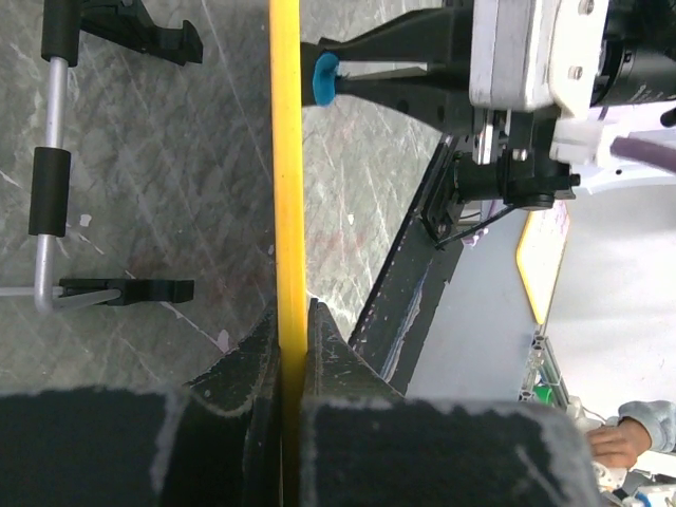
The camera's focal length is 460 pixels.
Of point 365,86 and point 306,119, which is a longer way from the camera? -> Point 306,119
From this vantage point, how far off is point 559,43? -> 14.8 cm
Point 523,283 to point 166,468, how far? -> 88.6 cm
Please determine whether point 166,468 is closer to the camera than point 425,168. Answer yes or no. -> Yes
